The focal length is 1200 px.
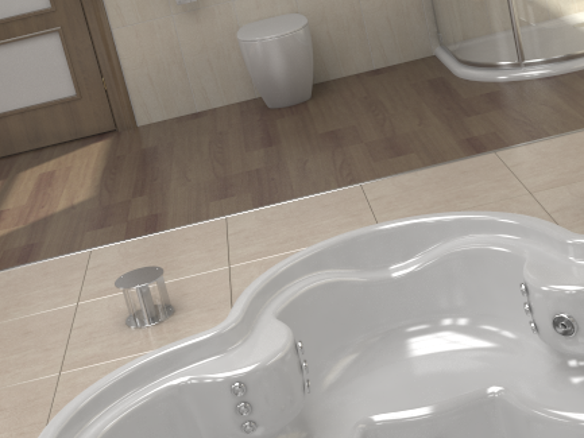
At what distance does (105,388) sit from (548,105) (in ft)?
7.54

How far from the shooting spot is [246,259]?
12.8ft

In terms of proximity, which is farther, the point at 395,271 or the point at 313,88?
the point at 313,88

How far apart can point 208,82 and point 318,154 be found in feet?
4.21

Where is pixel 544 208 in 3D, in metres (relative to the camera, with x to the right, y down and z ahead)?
(0.78, -0.03, 3.72)

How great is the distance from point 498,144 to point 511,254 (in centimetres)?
87

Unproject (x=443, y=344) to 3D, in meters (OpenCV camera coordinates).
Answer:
(0.48, 0.40, 3.84)

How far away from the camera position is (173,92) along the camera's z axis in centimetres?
589

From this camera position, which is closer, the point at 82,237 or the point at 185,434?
the point at 185,434

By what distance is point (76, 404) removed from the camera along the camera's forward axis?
10.3 ft

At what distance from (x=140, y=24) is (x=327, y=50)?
36.3 inches

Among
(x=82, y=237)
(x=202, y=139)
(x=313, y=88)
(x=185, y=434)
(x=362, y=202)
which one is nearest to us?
(x=185, y=434)

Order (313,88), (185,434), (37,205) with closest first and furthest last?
(185,434) → (37,205) → (313,88)

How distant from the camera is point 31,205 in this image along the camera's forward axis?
505 centimetres

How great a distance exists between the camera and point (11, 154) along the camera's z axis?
595 centimetres

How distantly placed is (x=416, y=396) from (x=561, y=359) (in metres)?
0.45

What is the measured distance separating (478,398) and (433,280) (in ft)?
1.41

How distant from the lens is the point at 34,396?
329 centimetres

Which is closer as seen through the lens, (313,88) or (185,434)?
(185,434)

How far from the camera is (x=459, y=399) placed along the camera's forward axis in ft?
11.7

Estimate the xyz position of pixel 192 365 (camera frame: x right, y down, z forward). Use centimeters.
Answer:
(-28, 40, 335)

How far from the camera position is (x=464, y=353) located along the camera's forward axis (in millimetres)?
3787

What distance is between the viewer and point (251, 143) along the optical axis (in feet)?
17.0
